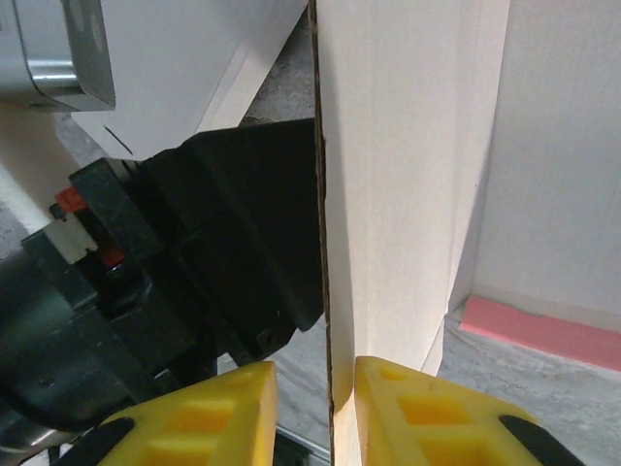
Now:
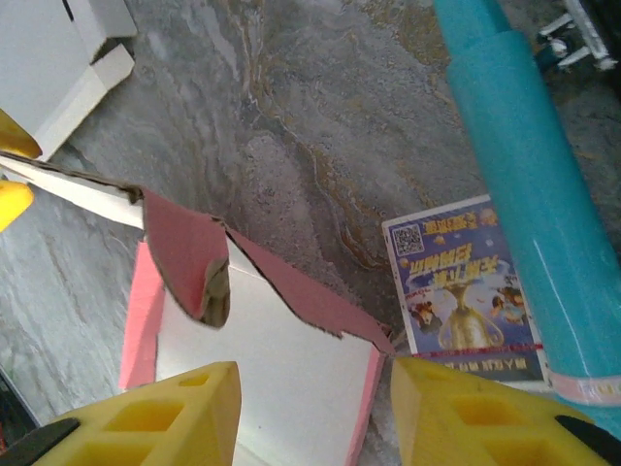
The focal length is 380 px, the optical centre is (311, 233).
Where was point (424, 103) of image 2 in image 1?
out of view
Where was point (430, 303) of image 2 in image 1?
out of view
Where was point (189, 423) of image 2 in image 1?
on the gripper
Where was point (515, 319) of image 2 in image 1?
out of view
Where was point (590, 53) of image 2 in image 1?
out of view
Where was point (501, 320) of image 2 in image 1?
out of view
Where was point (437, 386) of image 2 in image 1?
on the gripper
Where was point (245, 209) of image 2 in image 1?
out of view
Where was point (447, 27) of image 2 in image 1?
out of view
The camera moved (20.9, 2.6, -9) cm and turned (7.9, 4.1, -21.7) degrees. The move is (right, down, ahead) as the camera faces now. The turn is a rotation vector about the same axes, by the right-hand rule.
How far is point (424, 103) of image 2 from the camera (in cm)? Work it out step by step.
In image 1: out of view, so can't triangulate
Depth by eye ≈ 20.3 cm
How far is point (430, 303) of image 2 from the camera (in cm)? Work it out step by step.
In image 1: out of view, so can't triangulate
Depth by eye ≈ 18.6 cm
